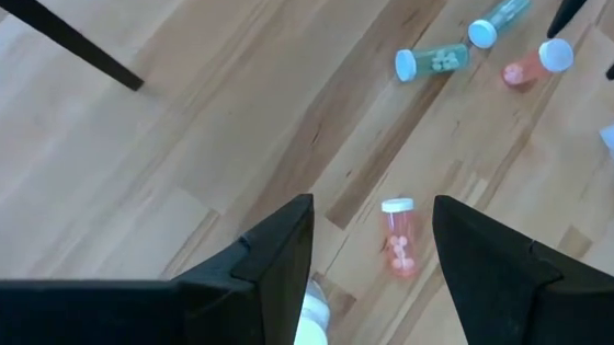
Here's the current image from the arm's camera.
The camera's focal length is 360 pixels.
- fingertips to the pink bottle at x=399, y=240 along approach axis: 16.5 cm.
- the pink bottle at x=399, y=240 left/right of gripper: Right.
